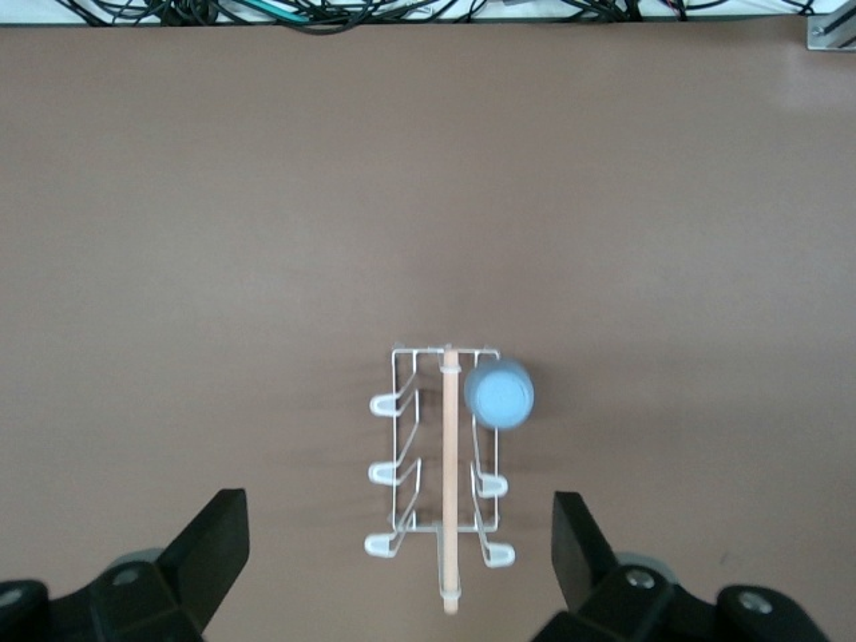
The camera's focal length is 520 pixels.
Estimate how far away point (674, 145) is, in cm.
64.5
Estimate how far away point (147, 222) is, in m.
0.653
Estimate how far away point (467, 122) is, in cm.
64.7
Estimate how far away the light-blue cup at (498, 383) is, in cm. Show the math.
Actual size ≈ 6.8 cm
Endpoints: (498, 359), (498, 428)
Size in the image = 428 - 359 = 69 px
Distance = focal length × actual size / size in the image = 520 × 6.8 / 69 = 51.2 cm
